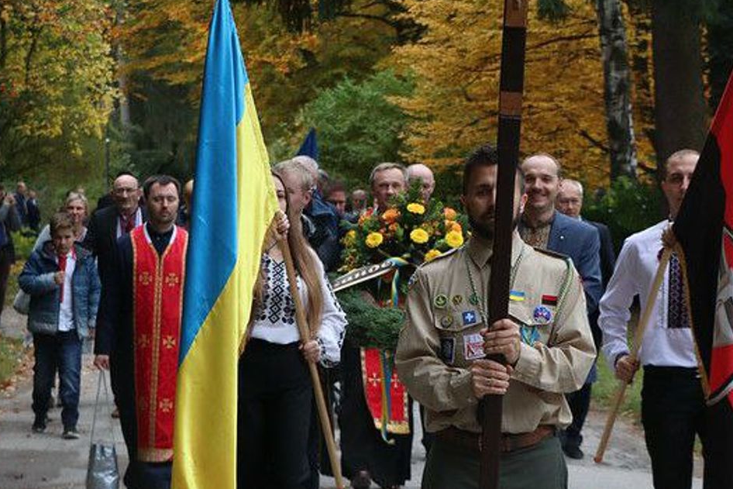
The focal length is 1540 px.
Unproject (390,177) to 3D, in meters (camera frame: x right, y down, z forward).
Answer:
(0.17, -0.46, 10.70)

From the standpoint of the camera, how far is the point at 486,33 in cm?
2953

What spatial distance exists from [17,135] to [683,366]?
111ft

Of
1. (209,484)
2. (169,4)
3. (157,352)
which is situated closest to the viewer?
(209,484)

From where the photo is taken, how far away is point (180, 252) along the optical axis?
1027 centimetres

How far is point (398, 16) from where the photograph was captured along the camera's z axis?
32.2 m

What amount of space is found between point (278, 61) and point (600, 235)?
26.6 meters

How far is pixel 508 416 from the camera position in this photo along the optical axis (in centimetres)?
518

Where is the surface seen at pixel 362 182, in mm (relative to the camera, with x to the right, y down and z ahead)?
(-99, -1450, 36140)

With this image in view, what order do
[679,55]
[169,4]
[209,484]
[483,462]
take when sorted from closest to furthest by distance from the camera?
[483,462] → [209,484] → [679,55] → [169,4]

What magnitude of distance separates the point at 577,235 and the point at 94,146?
38672mm

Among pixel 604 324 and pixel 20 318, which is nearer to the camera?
pixel 604 324

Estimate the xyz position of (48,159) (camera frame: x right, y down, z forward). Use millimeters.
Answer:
(-8598, -2302, 41927)

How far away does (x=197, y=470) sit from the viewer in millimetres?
6670

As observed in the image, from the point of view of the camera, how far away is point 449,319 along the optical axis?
5.30 meters

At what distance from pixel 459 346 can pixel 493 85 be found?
1036 inches

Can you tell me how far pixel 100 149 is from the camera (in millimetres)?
48280

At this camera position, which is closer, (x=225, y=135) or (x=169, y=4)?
(x=225, y=135)

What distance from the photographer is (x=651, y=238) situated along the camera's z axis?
746 centimetres

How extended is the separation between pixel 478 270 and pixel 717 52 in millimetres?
19722

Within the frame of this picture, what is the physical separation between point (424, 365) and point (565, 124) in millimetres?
26460

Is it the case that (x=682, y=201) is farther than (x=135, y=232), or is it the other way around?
(x=135, y=232)

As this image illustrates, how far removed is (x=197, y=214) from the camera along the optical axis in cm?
690
